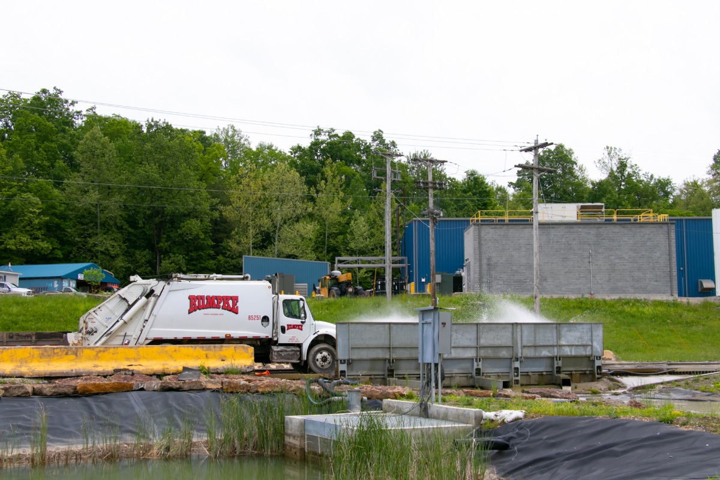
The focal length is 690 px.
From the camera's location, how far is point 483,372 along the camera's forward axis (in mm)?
21656

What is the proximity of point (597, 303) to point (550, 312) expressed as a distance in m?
4.11

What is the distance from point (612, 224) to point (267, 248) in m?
33.4

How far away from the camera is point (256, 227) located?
220ft

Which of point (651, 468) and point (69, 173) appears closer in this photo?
point (651, 468)

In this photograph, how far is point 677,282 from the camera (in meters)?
47.5

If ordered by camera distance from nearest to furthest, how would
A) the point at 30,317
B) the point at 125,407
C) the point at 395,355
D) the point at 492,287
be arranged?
the point at 125,407 < the point at 395,355 < the point at 30,317 < the point at 492,287

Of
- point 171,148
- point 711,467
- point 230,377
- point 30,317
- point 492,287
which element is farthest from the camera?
point 171,148

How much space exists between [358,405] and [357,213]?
187 feet

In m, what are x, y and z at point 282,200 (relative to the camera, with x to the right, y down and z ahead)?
(-7.60, -3.93, 67.88)

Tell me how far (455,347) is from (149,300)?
9.48 metres

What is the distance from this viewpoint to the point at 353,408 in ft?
45.5

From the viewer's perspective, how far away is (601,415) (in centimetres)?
1166

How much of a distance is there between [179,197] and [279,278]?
134 feet

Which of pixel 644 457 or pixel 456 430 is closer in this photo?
pixel 644 457

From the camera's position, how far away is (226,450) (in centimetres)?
1252

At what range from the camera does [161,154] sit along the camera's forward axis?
6550 cm

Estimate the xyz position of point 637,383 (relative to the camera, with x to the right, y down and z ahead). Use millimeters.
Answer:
(9067, 4676, 22500)

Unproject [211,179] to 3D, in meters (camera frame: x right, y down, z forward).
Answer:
(-16.85, -6.91, 78.12)

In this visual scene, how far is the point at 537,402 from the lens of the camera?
14258 millimetres

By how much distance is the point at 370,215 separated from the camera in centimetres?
7400

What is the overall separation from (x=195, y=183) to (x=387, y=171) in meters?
29.5
